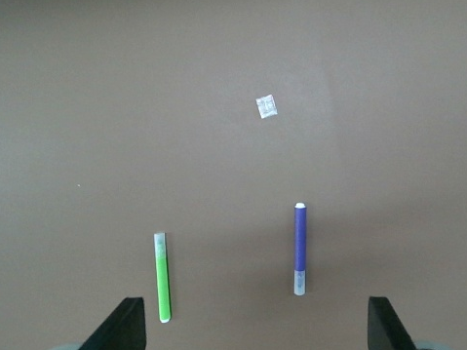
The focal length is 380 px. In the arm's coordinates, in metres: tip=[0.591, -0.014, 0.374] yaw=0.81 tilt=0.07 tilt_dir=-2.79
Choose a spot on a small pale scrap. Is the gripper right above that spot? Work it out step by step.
Small pale scrap: at (265, 106)
Where the gripper would land: (290, 190)
Offset right in the image: about -0.034 m
Offset up in the image: about 0.121 m
Image right, in the arm's axes = (cos(yaw), sin(yaw)) = (cos(0.81), sin(0.81)) = (0.689, 0.724)
Image up, in the arm's axes = (-sin(yaw), cos(yaw)) = (-0.724, 0.689)
Move = offset right * image right + offset up * image up = -0.034 * (0.689, 0.724) + 0.121 * (-0.724, 0.689) = (-0.111, 0.059) m
Goal = tip + move = (0.591, -0.014) + (-0.111, 0.059) = (0.480, 0.045) m
Length of the move = sqrt((-0.111)^2 + 0.059^2) = 0.126 m
Lined up (within 0.02 m)? 0.126 >= 0.02, so no
